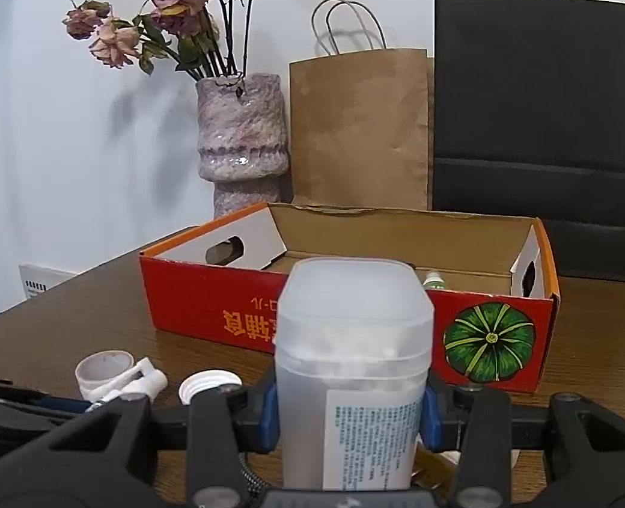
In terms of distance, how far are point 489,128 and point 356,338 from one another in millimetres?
445

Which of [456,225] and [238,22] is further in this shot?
[238,22]

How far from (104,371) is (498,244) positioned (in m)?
0.405

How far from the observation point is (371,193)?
0.582 m

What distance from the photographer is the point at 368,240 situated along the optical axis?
527 mm

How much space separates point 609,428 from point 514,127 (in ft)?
1.494

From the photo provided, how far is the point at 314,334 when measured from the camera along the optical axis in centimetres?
9.9

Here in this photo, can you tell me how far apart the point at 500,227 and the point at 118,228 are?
0.789 meters

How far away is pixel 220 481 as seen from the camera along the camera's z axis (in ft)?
0.202

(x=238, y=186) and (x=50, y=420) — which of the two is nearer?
(x=50, y=420)

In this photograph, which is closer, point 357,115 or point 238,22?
point 357,115

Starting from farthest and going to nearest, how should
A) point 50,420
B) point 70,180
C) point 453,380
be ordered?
point 70,180 → point 453,380 → point 50,420

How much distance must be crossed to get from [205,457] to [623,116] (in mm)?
516

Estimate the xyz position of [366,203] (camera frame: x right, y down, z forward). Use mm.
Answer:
(71, -67, 588)

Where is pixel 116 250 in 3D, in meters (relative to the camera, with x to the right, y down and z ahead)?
(-0.447, -0.008, 0.948)

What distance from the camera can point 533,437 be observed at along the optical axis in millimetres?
83

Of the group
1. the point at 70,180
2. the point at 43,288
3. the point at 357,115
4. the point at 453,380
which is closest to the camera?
the point at 453,380

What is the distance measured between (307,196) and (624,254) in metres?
0.437

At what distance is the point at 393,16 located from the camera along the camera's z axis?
57.1cm

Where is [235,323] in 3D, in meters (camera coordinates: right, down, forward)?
(-0.061, 0.055, 0.347)

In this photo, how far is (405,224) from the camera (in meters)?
0.502

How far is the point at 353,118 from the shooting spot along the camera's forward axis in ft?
1.894

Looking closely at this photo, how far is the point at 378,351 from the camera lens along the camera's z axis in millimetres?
96
